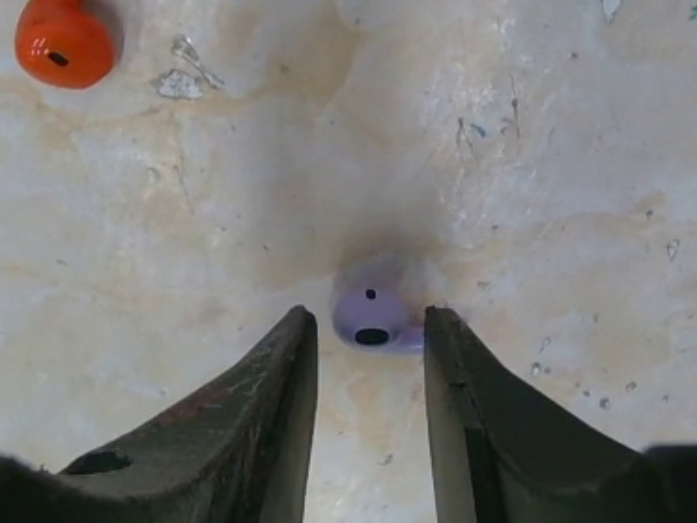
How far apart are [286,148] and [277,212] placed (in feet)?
0.045

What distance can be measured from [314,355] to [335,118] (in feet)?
0.159

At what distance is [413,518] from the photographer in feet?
0.624

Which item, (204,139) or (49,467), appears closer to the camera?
(204,139)

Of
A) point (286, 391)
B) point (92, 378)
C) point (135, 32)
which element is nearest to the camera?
point (286, 391)

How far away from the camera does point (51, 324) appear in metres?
0.162

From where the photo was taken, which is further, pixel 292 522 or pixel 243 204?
pixel 243 204

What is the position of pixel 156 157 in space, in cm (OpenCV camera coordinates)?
(-3.8, -2.1, 14.6)

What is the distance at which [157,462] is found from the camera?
7.5 cm

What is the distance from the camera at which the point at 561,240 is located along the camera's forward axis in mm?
157

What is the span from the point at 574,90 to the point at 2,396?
0.141 m

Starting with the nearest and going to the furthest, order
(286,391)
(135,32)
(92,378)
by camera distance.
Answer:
1. (286,391)
2. (135,32)
3. (92,378)

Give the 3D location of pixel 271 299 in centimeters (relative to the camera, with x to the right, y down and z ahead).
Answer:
(-1.6, 0.8, 16.1)

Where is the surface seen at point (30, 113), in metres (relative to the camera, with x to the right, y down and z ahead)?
(-0.060, -0.028, 0.142)

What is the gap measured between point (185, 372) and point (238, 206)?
0.139 feet

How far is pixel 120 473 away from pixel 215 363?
9.7 centimetres

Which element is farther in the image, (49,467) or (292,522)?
(49,467)

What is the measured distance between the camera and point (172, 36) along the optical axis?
0.447 feet

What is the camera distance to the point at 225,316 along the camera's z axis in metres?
0.162

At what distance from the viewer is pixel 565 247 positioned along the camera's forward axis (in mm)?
158

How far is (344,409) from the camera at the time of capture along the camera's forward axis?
0.572ft

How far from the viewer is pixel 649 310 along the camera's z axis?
16.6 centimetres
